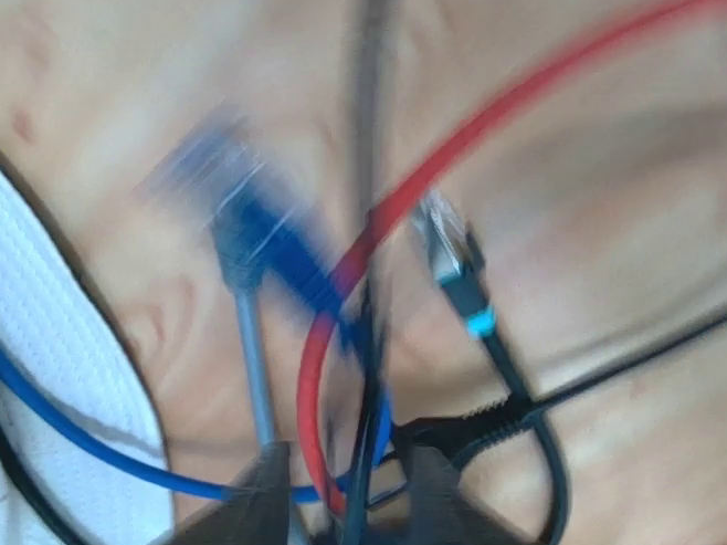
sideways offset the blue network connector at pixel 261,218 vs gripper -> 2.8 cm left
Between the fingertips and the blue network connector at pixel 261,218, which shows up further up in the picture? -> the blue network connector at pixel 261,218
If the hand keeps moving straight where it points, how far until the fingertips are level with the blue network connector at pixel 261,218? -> about 9.0 cm
